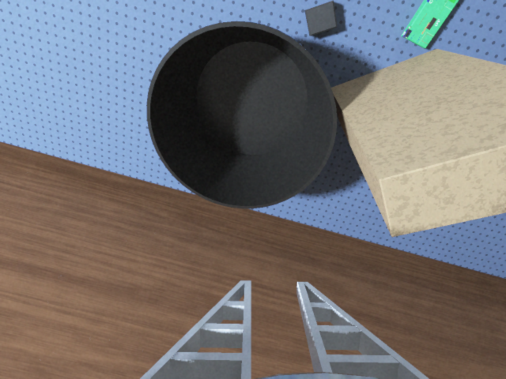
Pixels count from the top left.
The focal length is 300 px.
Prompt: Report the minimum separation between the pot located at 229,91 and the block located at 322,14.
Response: about 23 millimeters

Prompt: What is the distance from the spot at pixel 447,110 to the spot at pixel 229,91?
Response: about 247 millimeters

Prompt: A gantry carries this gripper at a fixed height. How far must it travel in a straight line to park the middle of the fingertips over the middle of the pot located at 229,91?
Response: about 45 millimeters

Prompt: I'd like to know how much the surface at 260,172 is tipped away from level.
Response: about 76°

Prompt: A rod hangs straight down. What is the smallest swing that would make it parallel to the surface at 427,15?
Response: about 90°

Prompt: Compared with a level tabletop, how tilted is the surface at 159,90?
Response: about 88°

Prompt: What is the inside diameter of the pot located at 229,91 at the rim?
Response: about 180 millimeters

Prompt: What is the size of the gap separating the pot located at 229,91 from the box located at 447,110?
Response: about 6 millimeters

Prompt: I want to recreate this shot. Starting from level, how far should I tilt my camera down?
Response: about 59°

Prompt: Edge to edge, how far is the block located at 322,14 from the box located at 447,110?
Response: about 63 millimeters

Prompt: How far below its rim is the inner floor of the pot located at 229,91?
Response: about 102 millimeters

